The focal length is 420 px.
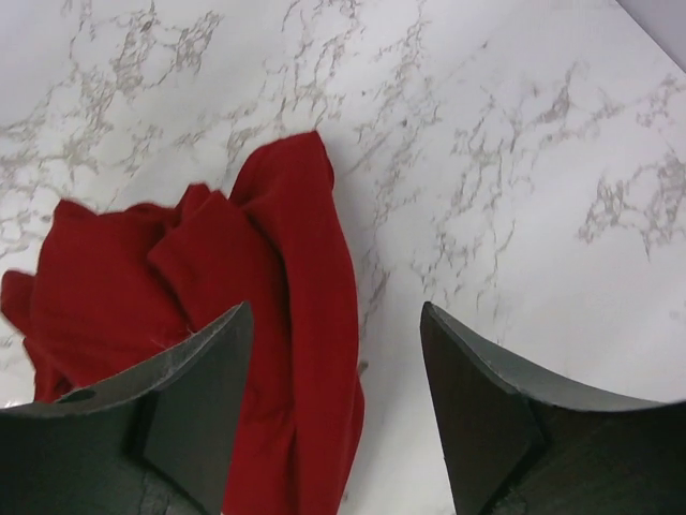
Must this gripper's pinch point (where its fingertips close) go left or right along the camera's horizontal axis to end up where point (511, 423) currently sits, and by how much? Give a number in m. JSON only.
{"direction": "right", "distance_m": 0.032}

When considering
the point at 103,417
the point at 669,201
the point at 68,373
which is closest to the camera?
the point at 103,417

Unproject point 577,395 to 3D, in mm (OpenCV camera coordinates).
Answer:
(42, 24, 74)

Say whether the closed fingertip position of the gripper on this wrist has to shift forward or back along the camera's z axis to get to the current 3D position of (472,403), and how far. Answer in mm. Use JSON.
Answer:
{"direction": "back", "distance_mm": 53}

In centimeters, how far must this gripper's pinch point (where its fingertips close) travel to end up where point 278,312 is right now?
9.5

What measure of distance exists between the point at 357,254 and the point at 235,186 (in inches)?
3.85

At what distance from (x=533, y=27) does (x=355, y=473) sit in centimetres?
35.1

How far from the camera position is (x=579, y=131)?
30.2 centimetres

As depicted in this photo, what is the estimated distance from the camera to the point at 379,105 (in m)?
0.305

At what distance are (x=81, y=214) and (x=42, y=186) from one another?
12.5 centimetres

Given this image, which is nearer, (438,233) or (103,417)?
(103,417)

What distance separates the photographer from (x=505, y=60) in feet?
0.996

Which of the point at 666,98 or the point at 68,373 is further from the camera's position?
the point at 666,98

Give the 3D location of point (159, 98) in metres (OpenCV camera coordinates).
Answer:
(-0.135, -0.119, 0.309)

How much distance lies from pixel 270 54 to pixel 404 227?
16.2 centimetres

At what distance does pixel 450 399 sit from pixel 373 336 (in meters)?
0.192

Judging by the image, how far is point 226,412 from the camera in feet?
0.386

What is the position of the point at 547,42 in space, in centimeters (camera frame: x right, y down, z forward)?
(15.1, -15.8, 30.3)

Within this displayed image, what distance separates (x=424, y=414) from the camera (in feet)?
0.996

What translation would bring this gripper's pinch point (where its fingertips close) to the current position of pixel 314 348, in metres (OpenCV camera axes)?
(-0.013, 0.029, 0.082)

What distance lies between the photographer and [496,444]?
8.1 centimetres

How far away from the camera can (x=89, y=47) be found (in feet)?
1.017

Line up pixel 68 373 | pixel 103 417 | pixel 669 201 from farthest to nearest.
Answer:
1. pixel 669 201
2. pixel 68 373
3. pixel 103 417

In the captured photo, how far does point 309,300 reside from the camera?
0.766ft

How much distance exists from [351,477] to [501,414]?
0.262 meters

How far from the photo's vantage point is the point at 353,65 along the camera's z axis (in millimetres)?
306

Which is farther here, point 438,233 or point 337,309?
point 438,233
